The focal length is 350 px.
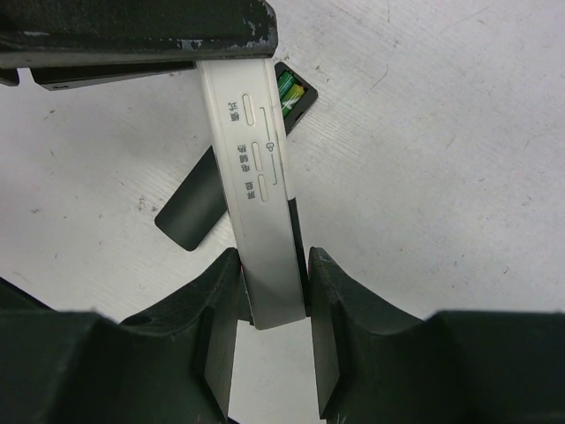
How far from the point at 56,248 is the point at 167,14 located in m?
0.254

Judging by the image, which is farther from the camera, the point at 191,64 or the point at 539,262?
the point at 539,262

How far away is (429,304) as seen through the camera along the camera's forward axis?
0.264 m

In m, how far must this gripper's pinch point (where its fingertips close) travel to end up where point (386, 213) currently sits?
0.136

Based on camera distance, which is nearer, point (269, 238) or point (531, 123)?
point (269, 238)

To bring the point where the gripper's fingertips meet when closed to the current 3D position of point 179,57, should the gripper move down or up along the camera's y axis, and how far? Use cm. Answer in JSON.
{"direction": "up", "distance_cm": 6.2}

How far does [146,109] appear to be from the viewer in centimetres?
25.9

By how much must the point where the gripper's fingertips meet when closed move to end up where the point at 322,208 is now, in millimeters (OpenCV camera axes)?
(34, -21, 111)

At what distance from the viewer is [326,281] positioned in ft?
0.334

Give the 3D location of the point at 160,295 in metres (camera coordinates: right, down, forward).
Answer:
(-0.096, 0.068, 0.277)

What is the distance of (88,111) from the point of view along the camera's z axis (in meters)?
0.262

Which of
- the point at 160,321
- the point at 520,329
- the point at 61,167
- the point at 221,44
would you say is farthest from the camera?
the point at 61,167

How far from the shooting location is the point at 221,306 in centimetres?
8.8

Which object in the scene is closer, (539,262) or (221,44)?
(221,44)

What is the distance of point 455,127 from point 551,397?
251 mm

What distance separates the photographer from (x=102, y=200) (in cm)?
27.0

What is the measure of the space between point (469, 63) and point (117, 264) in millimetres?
302

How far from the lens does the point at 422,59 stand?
242 mm

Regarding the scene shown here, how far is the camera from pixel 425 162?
0.251 meters

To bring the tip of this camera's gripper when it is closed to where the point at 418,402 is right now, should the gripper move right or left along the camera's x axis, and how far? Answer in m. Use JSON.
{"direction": "right", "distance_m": 0.019}

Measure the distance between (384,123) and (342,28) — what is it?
72 mm

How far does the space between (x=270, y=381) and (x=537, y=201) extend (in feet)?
0.801

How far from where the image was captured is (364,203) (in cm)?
25.8

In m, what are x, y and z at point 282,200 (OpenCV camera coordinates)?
(0.000, -0.004, 0.124)

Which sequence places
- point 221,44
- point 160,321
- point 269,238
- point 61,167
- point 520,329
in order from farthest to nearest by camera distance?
point 61,167 → point 269,238 → point 221,44 → point 160,321 → point 520,329

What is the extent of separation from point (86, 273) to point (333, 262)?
0.238m

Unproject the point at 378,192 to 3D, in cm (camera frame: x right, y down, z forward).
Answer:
(7.2, -1.4, 25.6)
